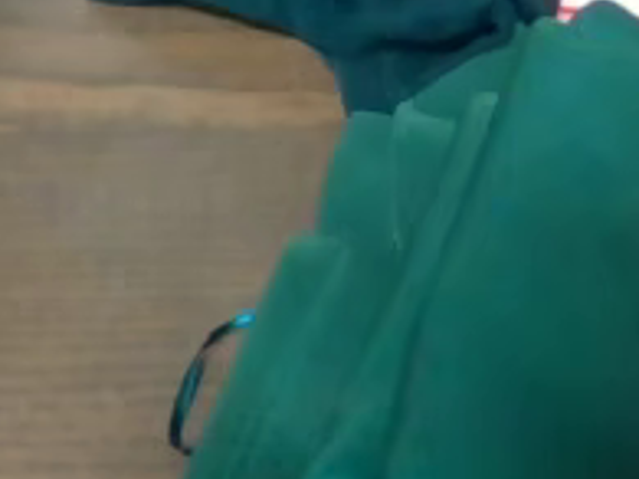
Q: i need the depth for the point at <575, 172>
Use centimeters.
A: 19.0
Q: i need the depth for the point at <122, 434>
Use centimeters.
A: 25.8
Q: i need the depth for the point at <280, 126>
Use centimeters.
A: 32.1
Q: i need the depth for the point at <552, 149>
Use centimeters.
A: 19.1
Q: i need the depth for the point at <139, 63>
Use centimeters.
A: 34.1
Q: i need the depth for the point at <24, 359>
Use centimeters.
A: 27.2
